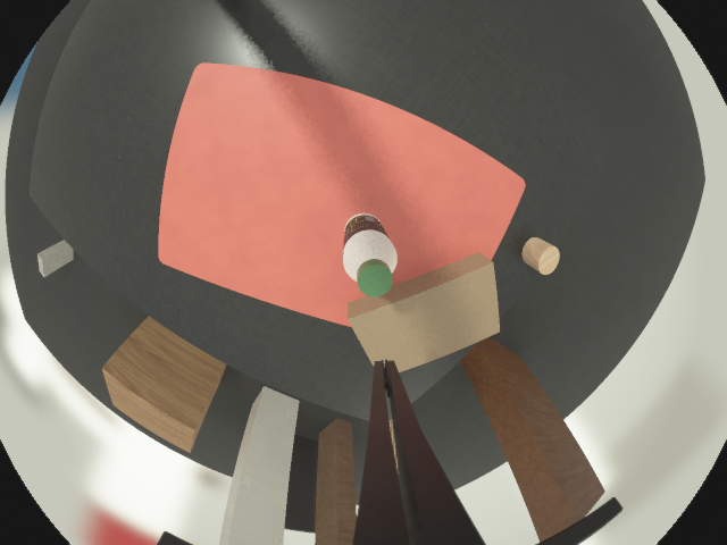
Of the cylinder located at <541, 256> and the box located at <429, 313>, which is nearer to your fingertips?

the box

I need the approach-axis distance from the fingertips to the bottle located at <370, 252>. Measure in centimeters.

~11.0 cm

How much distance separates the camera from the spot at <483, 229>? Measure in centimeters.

~35.6 cm

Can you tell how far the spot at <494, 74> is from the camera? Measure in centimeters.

~25.3 cm

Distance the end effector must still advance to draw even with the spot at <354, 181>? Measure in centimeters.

~22.5 cm

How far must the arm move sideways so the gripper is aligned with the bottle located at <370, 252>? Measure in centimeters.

left by 0.4 cm

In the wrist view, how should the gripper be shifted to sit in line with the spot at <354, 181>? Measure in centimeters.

left by 2.2 cm, up by 12.9 cm

